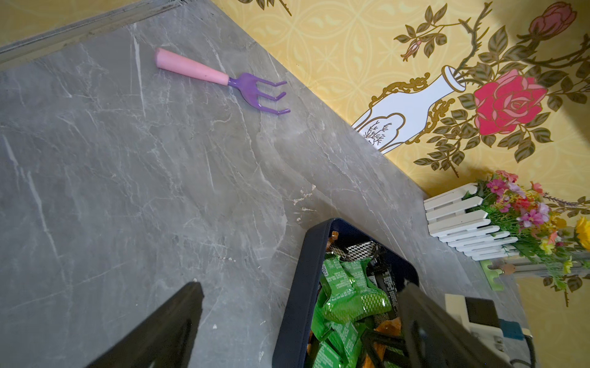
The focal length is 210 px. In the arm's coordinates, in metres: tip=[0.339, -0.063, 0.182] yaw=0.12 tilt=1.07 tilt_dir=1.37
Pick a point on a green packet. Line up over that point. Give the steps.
Green packet: at (355, 300)
Spot straight below the gripper: (216, 299)
Gap right in the picture ≈ 0.172 m
Gap up in the picture ≈ -0.001 m
Picture right, in the arm's axes = (cos(yaw), sin(yaw)) = (cos(0.12), sin(0.12)) = (0.993, 0.120)
Picture up, in the arm's axes = (-sin(yaw), cos(yaw)) = (-0.120, 0.993)
Move = gap right × picture right + gap up × picture up = 0.172 × (0.993, 0.120) + (-0.001) × (-0.120, 0.993) = (0.171, 0.020) m
Target = tip + move = (0.339, -0.063) + (0.171, 0.020) = (0.510, -0.043) m
Distance to move = √(0.171² + 0.020²) = 0.172 m
Lined up to begin with (within 0.02 m)? 0.172 ≥ 0.02, so no
